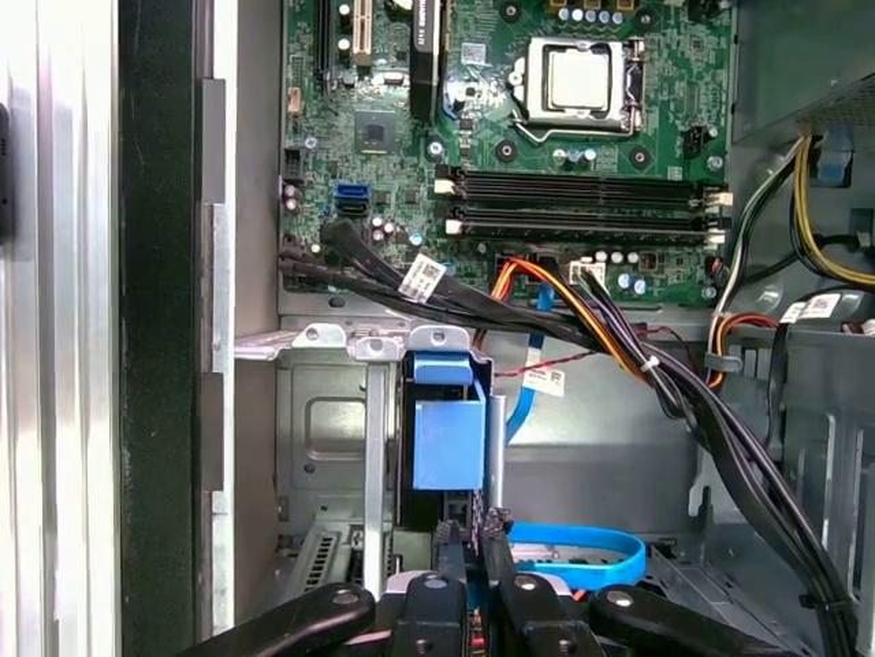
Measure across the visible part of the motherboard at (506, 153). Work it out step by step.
Actual size ~ 24.3 cm
Endpoints: (282, 153), (725, 153)
Size in pixels = 725 - 282 = 443 px
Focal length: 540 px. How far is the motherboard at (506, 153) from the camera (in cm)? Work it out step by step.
Distance from the camera = focal length * actual size / size in pixels = 540 * 24.3 / 443 = 29.6 cm
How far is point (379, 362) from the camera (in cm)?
15.7
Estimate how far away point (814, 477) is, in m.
0.245
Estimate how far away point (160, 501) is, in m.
0.138
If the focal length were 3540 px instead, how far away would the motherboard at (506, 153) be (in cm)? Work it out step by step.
Distance from the camera = focal length * actual size / size in pixels = 3540 * 24.3 / 443 = 194.2 cm
